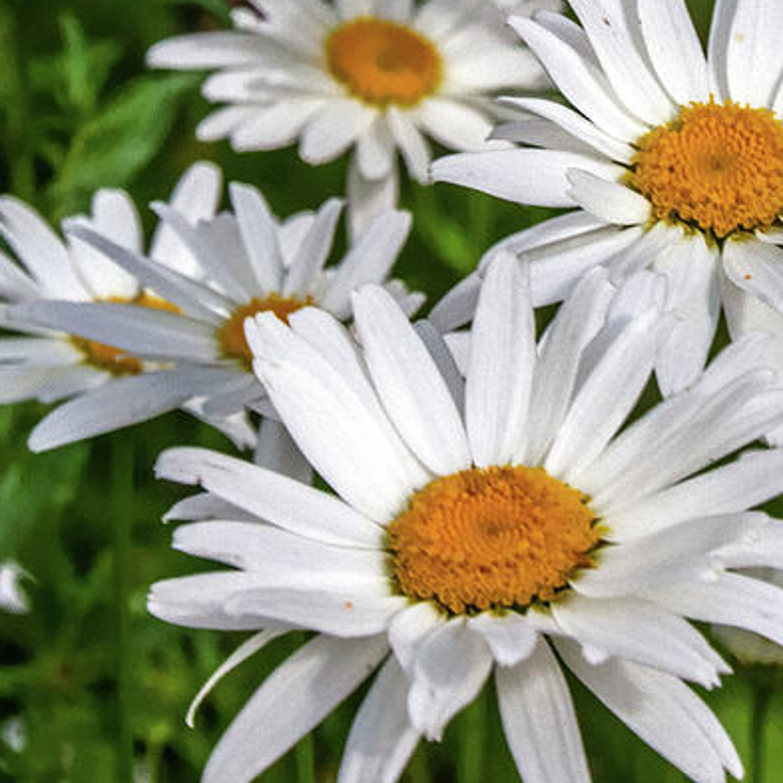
Query: Report the longest visible dimension of the yellow pollen disc seen at [491, 538]. Report lengths in inches.
Result: Physically, the yellow pollen disc seen at [491, 538] is about 0.7 inches in length.
Query: what is distance of the yellow pollen disc seen at [491, 538] to the camera
Report lengths in inches.
Result: The yellow pollen disc seen at [491, 538] lies at roughly 10.6 inches from the camera.
